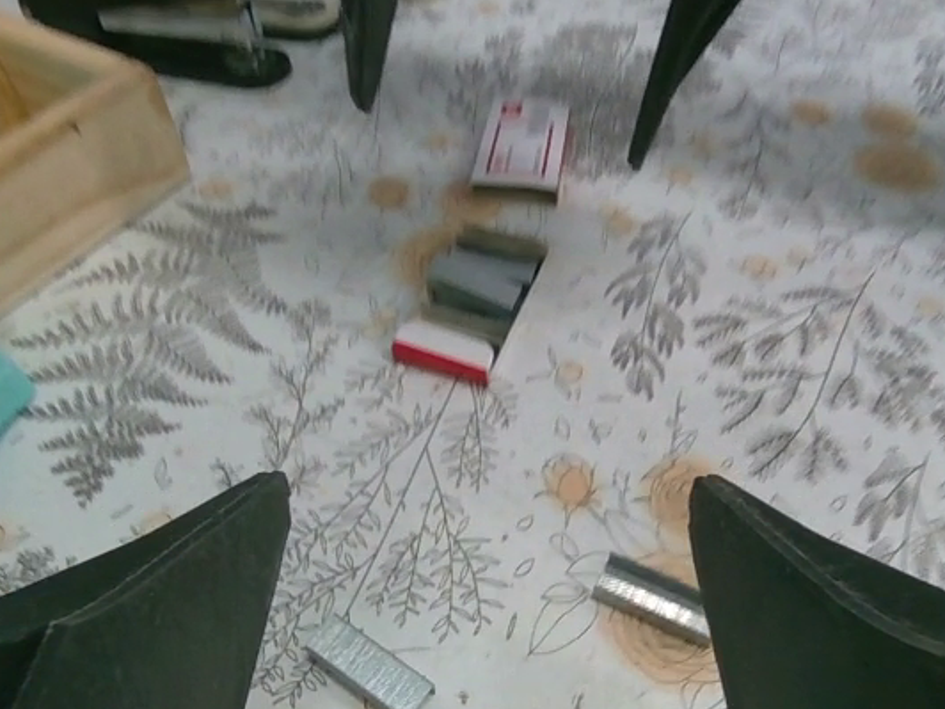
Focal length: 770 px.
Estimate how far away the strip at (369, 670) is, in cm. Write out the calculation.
True size ≈ 3.7 cm
Opposite edges: (316, 630), (420, 708)
Size in the image = √((420 − 316)² + (708 − 630)²) = 130 px
Depth = focal length × true size / size in the image = 770 × 3.7 / 130 = 21.9 cm
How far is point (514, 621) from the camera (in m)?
0.223
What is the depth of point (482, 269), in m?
0.303
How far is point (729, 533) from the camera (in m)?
0.124
